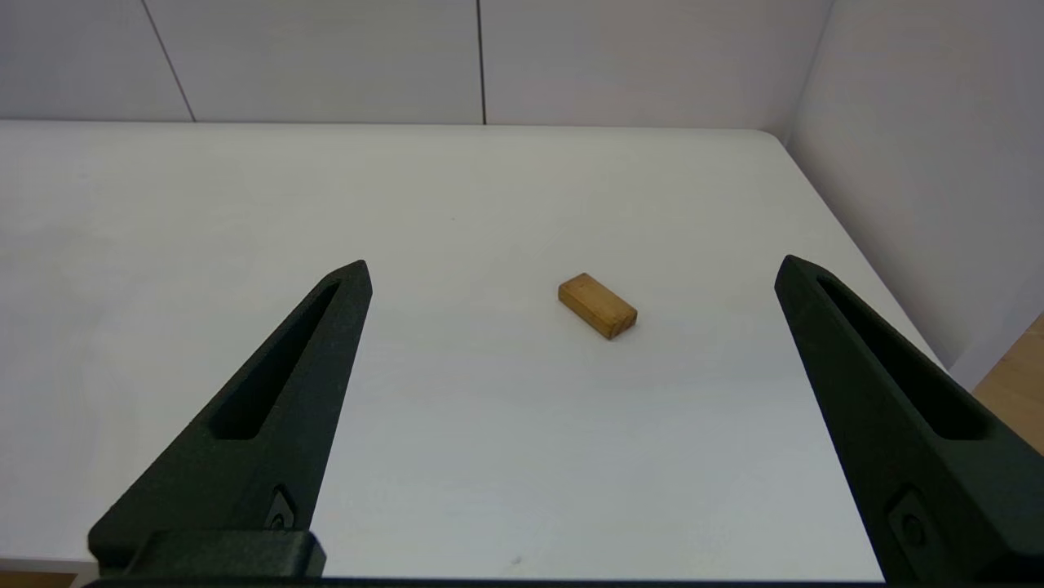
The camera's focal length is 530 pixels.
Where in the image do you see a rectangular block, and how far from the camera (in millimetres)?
(598,306), 393 millimetres
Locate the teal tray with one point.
I can't find the teal tray in this picture.
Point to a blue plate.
The camera can't see the blue plate from here.
